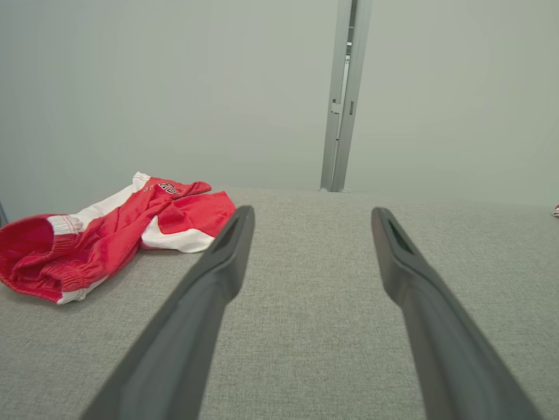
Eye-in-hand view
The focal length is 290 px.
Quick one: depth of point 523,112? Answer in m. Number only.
0.738
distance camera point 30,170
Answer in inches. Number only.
34.4
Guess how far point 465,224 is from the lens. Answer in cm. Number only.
42.5
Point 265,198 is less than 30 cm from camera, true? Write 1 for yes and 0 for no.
0
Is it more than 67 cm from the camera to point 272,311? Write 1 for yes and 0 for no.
0
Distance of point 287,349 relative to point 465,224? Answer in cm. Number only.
35.3
